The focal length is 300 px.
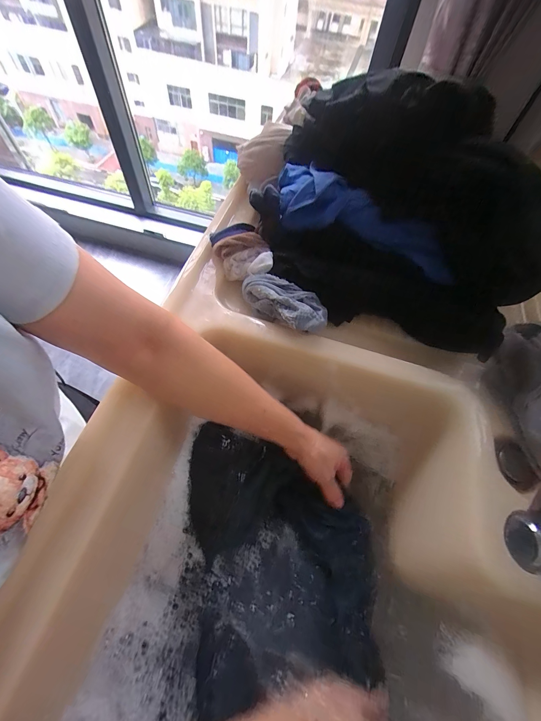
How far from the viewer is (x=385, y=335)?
0.424 metres

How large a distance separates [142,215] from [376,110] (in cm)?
152.6

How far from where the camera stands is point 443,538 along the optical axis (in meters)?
0.376

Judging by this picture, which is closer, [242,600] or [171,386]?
[171,386]

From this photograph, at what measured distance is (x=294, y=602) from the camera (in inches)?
13.53

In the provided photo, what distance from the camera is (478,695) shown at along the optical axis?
0.310 metres

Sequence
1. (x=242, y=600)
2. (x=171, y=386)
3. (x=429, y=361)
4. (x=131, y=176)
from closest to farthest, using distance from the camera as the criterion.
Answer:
(x=171, y=386) < (x=242, y=600) < (x=429, y=361) < (x=131, y=176)

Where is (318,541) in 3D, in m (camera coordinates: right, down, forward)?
(0.062, 0.232, 0.378)

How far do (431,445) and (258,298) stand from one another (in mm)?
305

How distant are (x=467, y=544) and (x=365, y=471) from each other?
5.48 inches

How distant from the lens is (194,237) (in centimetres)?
155.3

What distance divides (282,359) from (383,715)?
0.384 meters

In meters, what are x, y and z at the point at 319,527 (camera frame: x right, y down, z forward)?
(0.063, 0.218, 0.385)

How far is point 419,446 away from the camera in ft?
1.339

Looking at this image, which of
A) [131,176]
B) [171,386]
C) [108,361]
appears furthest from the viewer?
[131,176]

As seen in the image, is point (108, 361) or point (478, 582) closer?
point (108, 361)

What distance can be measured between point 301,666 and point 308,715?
1.62 inches

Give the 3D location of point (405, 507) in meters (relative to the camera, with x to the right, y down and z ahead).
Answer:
(0.187, 0.205, 0.411)

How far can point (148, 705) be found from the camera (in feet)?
0.949

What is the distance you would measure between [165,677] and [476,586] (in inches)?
14.00

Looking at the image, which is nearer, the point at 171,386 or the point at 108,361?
the point at 108,361

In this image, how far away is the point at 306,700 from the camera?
276 millimetres

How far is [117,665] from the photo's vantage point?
0.986 feet
